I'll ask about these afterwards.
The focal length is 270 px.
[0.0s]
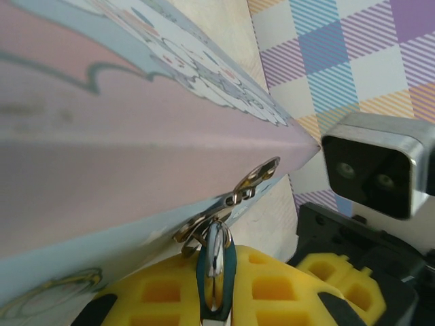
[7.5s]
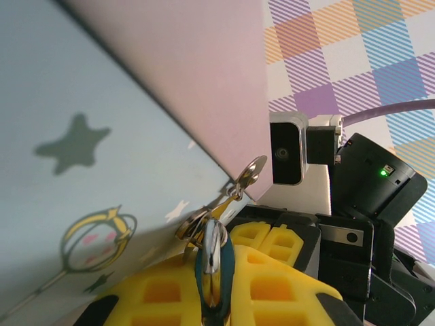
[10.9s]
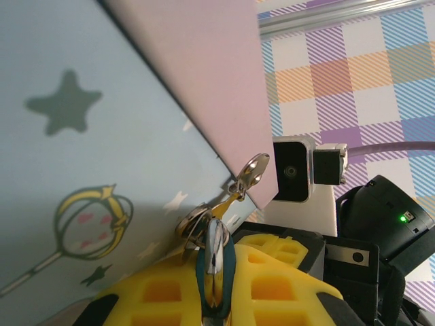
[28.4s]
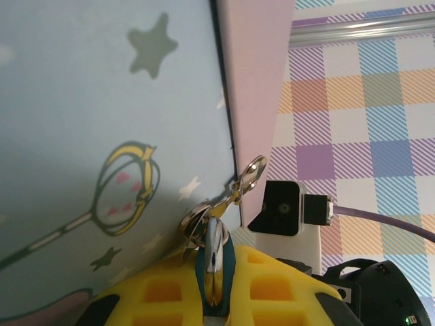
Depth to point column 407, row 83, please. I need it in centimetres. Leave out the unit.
65.3
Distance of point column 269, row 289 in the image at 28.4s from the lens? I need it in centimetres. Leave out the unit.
7.1
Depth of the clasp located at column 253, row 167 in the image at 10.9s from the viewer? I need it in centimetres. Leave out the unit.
9.8
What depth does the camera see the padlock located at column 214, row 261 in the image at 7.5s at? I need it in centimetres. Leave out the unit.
6.7
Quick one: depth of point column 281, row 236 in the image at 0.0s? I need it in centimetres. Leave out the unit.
45.3
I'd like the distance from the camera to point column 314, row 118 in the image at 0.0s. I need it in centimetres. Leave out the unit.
59.9
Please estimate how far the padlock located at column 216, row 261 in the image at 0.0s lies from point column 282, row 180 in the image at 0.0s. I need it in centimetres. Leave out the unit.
48.2
